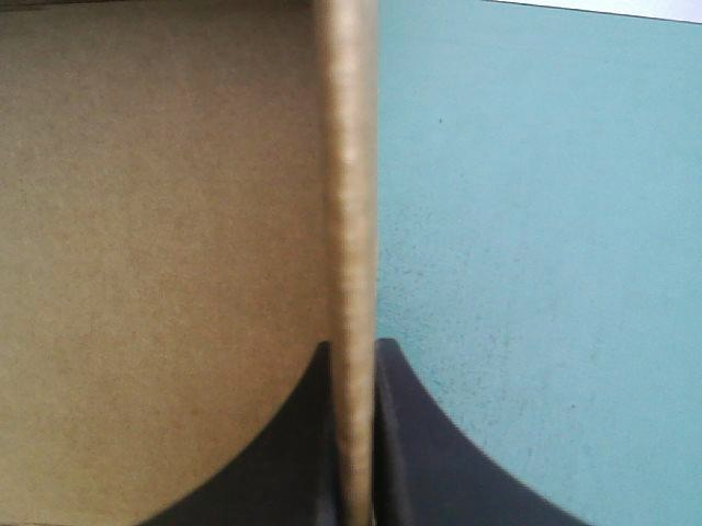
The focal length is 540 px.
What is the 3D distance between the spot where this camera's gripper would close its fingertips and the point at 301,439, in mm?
44

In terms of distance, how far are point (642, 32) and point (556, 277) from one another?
25.4 centimetres

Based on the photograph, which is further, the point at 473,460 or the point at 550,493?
the point at 550,493

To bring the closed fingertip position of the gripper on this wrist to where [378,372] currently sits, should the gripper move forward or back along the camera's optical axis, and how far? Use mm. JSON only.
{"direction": "back", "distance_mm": 21}

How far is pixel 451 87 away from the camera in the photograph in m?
0.491

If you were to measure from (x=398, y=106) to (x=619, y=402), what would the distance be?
294 mm

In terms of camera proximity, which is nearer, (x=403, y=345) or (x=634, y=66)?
(x=403, y=345)

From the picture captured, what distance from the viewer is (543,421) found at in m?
0.380

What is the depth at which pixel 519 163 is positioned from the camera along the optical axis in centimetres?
45.6

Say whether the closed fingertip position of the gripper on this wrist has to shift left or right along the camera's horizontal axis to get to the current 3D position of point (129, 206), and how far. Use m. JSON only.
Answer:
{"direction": "left", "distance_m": 0.070}

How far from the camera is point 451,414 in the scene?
0.387 m

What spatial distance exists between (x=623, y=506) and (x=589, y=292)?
0.477 ft

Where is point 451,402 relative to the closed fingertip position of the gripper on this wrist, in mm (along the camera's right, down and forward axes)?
(71, 86, 268)

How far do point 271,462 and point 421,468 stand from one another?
20 millimetres

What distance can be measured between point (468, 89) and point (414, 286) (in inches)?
7.56

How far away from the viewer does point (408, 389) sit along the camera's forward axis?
0.316ft

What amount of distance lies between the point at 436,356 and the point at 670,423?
0.162 metres

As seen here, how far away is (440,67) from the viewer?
0.501 metres

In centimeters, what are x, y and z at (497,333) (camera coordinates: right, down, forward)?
(11.0, 7.2, 40.5)

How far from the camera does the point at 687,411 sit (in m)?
0.374

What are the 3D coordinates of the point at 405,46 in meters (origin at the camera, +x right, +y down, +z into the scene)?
(0.052, -0.181, 0.514)

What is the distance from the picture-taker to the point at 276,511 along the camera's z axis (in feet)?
0.201

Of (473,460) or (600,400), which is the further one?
(600,400)

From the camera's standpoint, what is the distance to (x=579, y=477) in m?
0.365

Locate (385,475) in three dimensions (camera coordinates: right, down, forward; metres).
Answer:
(0.005, 0.031, 0.070)

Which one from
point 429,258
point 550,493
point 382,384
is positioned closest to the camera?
point 382,384

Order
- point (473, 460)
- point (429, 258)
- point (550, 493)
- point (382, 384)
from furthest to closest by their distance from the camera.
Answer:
1. point (429, 258)
2. point (550, 493)
3. point (382, 384)
4. point (473, 460)
